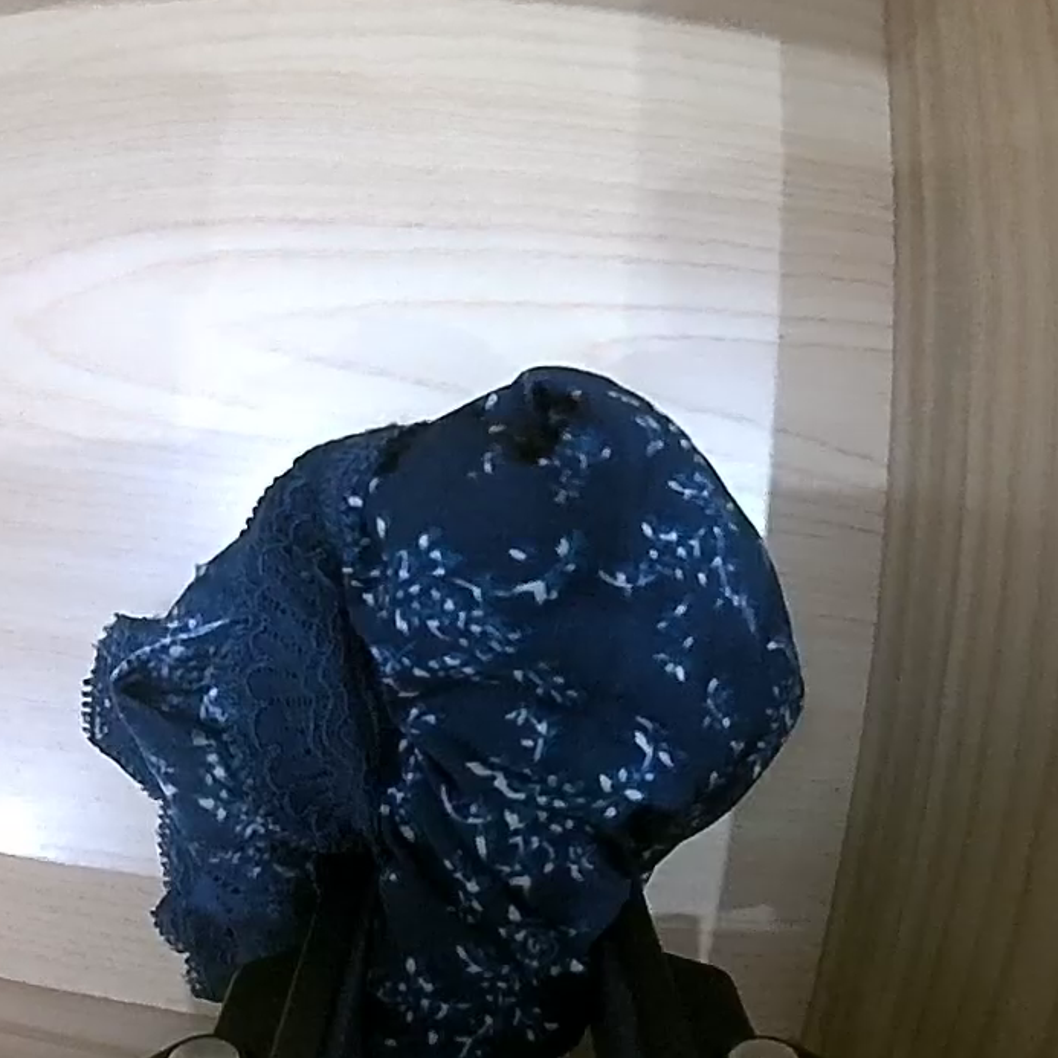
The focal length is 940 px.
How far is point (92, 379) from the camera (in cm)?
13.3
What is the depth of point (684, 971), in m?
0.090
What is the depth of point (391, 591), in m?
0.090
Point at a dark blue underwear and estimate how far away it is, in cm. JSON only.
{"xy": [487, 678], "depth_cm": 9.0}
